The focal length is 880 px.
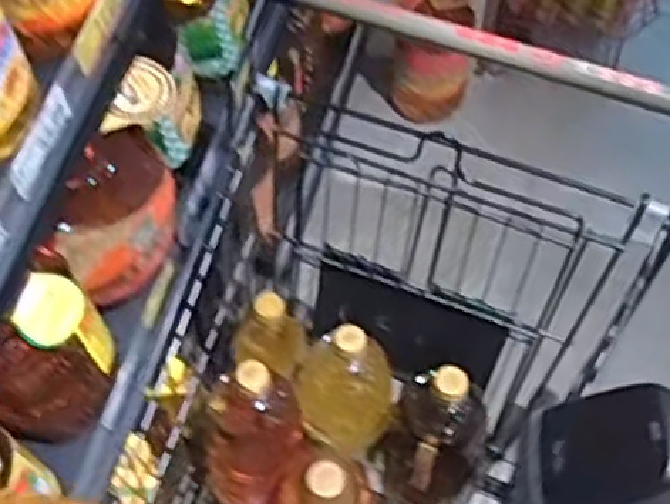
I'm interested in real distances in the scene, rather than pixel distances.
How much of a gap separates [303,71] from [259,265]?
0.601 m

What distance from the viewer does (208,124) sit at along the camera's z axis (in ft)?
3.798

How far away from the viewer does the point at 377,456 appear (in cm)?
108.6

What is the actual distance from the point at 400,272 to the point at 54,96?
1.336 feet

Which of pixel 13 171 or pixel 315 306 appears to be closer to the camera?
pixel 13 171

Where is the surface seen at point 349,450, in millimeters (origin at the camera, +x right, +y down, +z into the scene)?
(16, 221, 988)

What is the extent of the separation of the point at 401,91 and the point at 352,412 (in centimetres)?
91.1

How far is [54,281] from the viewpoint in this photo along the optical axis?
821 millimetres

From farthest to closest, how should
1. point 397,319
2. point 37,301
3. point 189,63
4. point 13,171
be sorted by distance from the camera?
point 189,63 → point 397,319 → point 37,301 → point 13,171

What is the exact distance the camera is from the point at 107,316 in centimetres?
102.0

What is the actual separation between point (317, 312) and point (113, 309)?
0.787 feet

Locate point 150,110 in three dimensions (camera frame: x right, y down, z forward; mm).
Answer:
(-190, -146, 899)

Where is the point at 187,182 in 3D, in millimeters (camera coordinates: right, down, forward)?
(-193, -90, 1142)

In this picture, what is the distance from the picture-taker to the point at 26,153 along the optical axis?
70.7cm

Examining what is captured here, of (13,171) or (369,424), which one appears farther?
(369,424)

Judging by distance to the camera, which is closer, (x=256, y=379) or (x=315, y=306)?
(x=256, y=379)

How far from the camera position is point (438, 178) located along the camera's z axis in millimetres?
856

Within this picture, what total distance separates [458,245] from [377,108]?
1.010 m

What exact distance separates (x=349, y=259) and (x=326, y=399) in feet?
0.510

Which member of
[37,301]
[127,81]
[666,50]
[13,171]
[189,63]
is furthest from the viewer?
[666,50]

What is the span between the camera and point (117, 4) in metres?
0.783

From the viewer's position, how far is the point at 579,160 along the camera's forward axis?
5.661 feet

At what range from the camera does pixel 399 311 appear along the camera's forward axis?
983mm
